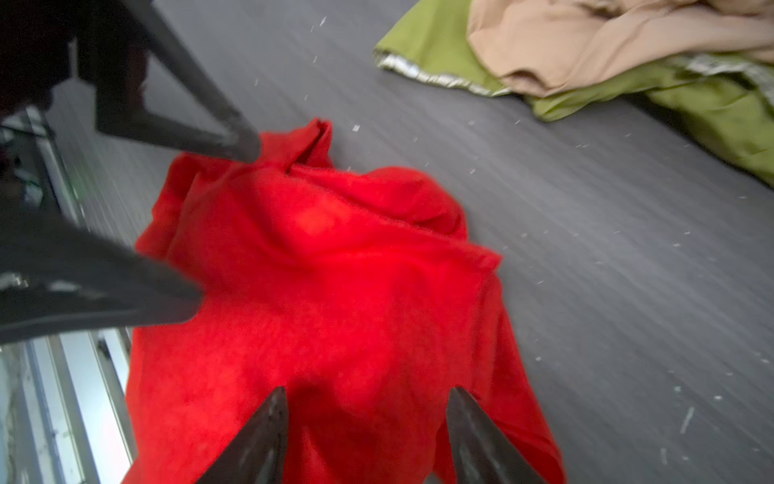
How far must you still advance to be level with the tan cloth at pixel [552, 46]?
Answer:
20.8cm along the approach axis.
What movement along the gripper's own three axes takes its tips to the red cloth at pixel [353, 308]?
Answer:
0.7cm to the left, 0.3cm up and 4.2cm forward to reach the red cloth at pixel [353, 308].
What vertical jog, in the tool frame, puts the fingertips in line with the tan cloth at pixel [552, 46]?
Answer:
You need 12.4cm up.
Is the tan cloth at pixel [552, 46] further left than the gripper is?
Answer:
Nope.
